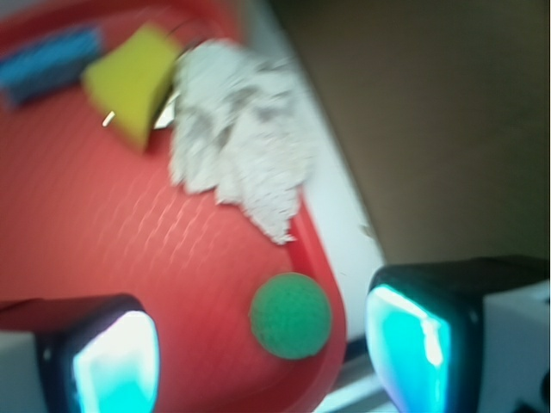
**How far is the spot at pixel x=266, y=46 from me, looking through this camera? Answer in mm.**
~207 mm

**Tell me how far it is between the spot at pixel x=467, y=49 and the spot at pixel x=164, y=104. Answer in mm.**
~148 mm

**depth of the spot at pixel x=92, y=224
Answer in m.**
~0.160 m

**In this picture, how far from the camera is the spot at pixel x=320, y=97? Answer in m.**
~0.195 m

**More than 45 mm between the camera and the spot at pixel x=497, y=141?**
yes

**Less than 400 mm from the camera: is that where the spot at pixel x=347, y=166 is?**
yes

